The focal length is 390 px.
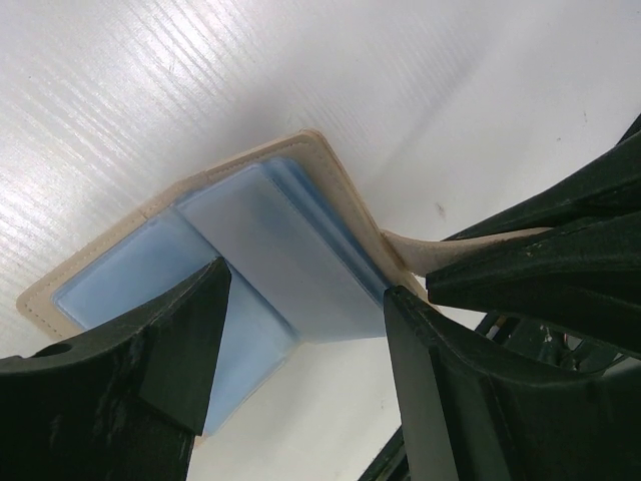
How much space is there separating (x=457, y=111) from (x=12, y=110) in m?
0.210

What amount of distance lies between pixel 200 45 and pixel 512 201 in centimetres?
20.8

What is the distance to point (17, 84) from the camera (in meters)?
0.139

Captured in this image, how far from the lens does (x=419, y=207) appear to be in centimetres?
22.6

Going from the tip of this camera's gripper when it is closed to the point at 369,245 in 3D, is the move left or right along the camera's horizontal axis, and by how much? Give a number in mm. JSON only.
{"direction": "right", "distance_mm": 22}

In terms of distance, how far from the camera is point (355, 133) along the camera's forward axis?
0.200m

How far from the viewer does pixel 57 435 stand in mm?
56

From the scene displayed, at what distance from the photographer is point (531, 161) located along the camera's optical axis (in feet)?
0.851

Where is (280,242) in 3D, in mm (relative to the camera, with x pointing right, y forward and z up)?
(-16, 146, 1)

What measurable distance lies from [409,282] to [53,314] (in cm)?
14.1

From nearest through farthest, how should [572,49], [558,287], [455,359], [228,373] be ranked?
[455,359], [558,287], [228,373], [572,49]

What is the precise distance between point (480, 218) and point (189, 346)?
0.662ft

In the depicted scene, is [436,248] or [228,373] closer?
[436,248]

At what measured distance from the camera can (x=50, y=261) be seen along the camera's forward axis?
0.153 m

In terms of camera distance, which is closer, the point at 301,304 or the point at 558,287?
the point at 558,287

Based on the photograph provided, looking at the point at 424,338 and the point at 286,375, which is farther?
the point at 286,375

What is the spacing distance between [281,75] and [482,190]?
143 millimetres

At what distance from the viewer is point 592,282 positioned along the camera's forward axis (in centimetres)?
9.5

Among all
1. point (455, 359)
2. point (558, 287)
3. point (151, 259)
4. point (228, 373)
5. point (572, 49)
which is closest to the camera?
point (455, 359)

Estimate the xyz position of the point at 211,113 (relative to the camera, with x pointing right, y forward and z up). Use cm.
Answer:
(-4.8, 16.9, 5.7)

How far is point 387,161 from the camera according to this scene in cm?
21.1

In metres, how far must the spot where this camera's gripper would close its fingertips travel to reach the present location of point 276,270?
0.019

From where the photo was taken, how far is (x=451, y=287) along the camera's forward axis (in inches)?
4.54

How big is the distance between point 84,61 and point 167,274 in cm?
8.8

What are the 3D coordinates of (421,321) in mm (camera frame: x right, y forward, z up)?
(26, 103, -20)

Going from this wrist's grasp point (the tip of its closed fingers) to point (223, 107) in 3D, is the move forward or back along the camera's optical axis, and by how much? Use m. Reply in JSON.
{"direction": "forward", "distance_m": 0.021}

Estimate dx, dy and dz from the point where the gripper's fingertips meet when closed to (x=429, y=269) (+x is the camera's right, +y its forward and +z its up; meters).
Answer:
(0.041, -0.022, 0.011)
